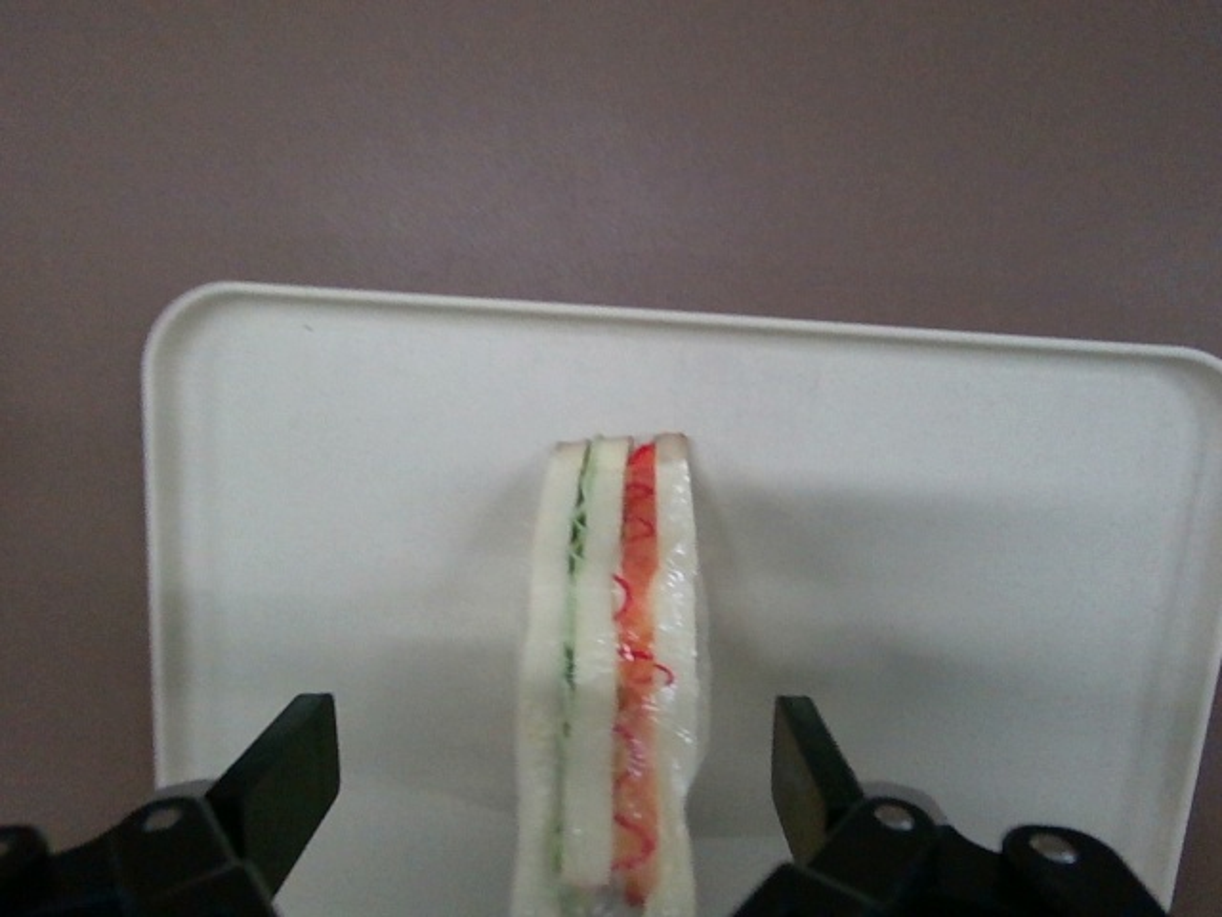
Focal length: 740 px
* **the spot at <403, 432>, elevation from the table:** 0.000 meters.
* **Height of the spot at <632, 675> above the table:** 0.069 meters.
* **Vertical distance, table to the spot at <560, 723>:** 0.071 meters.
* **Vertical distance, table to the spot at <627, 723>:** 0.073 meters.
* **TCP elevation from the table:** 0.104 meters.
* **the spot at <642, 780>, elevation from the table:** 0.078 meters.
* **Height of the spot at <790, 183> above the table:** 0.000 meters.
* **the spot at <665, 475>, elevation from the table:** 0.030 meters.
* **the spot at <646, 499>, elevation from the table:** 0.038 meters.
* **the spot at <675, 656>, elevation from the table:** 0.067 meters.
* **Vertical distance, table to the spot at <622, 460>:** 0.023 meters.
